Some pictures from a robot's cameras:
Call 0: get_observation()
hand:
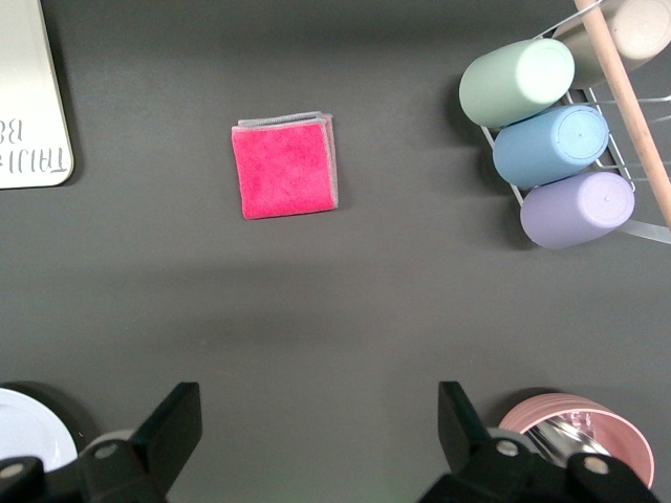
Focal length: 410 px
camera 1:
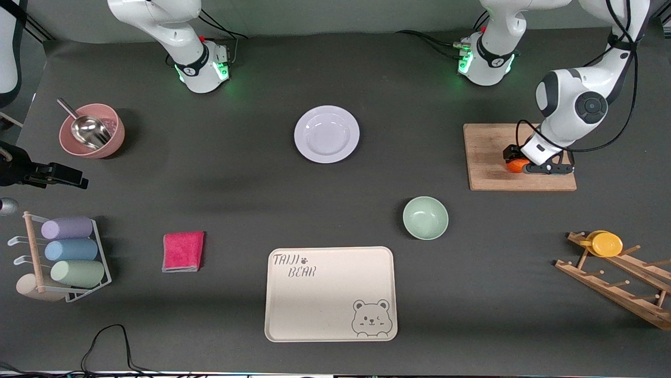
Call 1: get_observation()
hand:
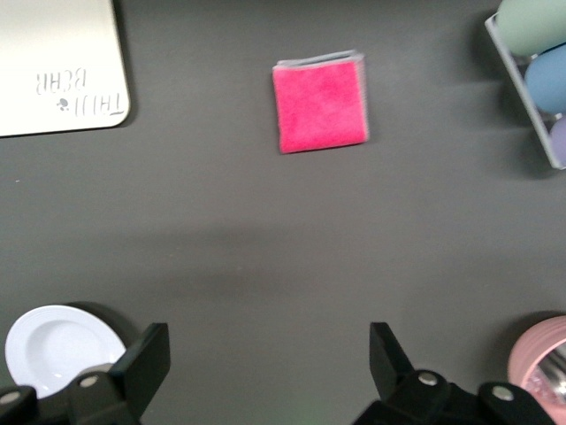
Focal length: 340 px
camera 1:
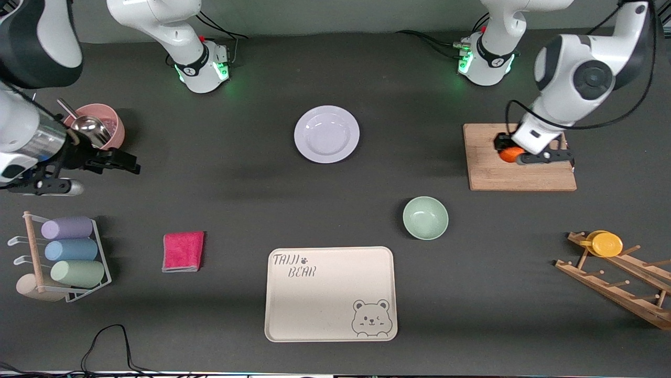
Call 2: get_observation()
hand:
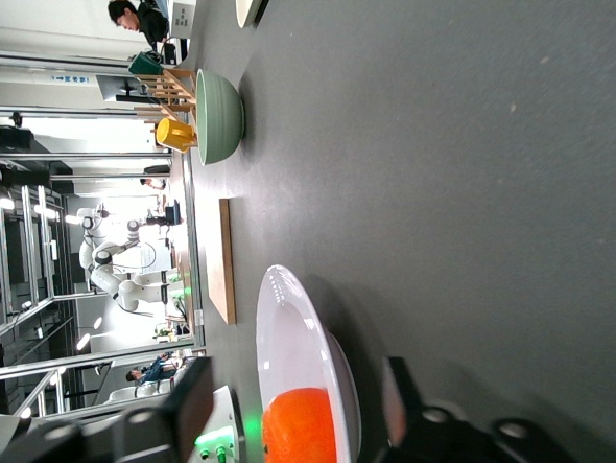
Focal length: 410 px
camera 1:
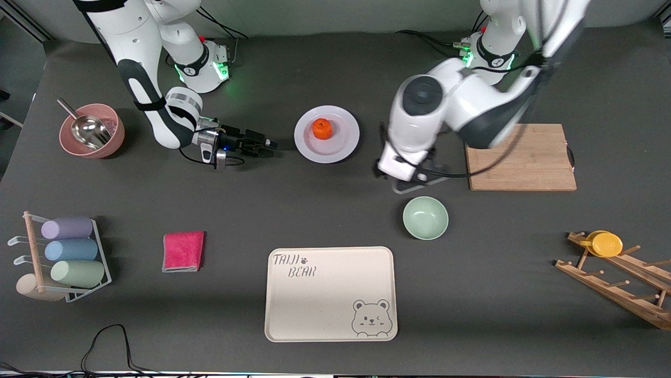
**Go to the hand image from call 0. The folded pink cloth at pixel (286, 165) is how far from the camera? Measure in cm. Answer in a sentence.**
That's 50.4 cm.

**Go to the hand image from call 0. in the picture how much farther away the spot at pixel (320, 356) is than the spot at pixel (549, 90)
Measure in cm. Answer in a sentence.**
That's about 23.6 cm.

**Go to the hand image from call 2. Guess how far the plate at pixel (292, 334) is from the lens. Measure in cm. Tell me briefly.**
Maybe 36.8 cm.

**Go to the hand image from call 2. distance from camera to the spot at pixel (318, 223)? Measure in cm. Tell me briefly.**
33.1 cm, roughly.

